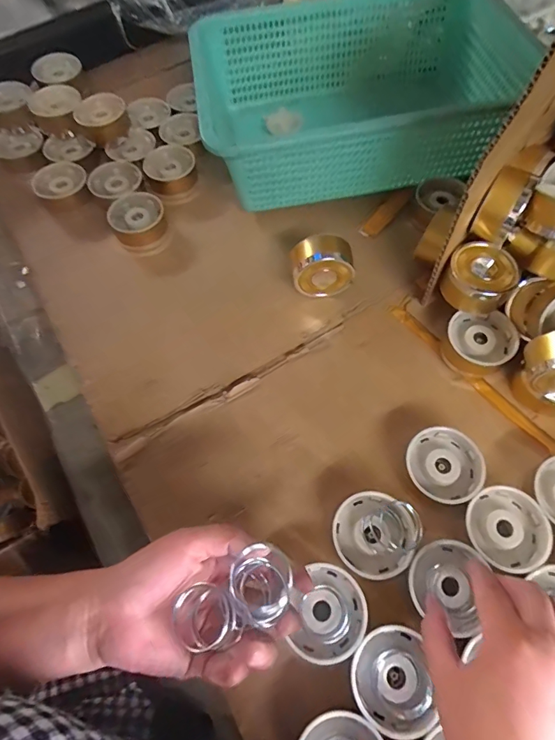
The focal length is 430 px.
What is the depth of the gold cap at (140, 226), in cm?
53.7
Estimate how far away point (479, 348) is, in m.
0.426
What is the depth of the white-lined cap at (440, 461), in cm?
39.3
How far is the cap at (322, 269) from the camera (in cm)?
47.3
